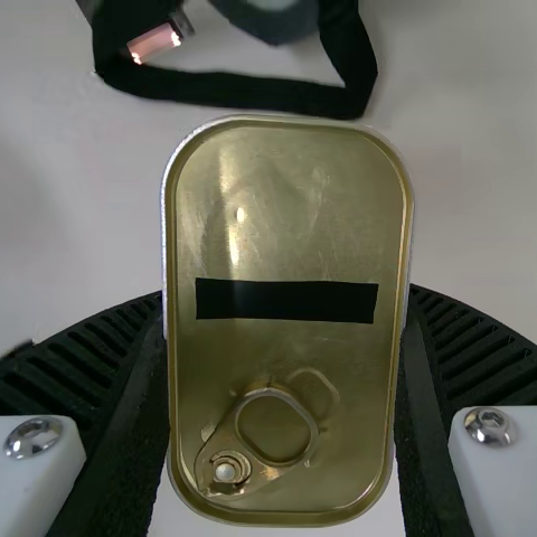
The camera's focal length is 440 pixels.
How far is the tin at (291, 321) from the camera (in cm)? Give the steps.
Physical size ~ 5.4 cm
Endpoints: (163, 321), (405, 321)
Apparent size = 405 - 163 = 242 px
Depth = focal length * physical size / apparent size = 440 * 5.4 / 242 = 9.8 cm
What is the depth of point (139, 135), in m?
0.279
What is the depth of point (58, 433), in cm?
6.2
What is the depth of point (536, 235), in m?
0.275
